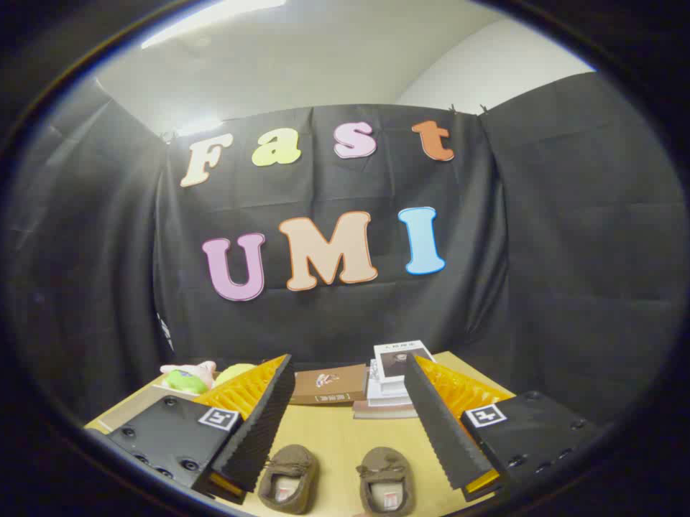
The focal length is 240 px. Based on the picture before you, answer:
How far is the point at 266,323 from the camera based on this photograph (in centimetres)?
99.0

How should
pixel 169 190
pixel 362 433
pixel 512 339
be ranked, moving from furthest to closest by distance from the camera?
pixel 169 190 > pixel 512 339 > pixel 362 433

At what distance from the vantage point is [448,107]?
1115 millimetres

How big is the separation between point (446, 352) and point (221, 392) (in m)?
1.014

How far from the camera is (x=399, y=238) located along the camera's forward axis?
101.8 centimetres

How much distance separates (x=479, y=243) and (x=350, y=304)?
658mm

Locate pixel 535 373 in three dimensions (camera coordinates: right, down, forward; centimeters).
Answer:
(86.7, 59.6, 67.7)

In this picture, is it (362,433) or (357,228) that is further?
(357,228)

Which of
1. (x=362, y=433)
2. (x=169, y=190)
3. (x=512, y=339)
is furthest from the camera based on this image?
(x=169, y=190)

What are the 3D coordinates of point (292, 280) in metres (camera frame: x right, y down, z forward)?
(-0.231, 0.108, 1.008)

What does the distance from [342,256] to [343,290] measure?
0.167 m

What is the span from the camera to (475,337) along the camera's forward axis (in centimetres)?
94.7

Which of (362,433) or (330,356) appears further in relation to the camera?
(330,356)

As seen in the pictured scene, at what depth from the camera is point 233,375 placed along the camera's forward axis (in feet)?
1.906

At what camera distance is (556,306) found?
65.9 cm

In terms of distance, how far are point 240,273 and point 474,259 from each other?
1053 mm

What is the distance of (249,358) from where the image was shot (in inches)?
38.20

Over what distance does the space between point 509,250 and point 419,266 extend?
0.471 metres

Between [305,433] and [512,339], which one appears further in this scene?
[512,339]

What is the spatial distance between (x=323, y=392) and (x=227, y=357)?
680 millimetres

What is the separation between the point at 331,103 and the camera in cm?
117.8

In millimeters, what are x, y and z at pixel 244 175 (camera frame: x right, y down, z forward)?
(-513, -488, 1062)

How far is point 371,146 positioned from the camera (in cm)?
105.7
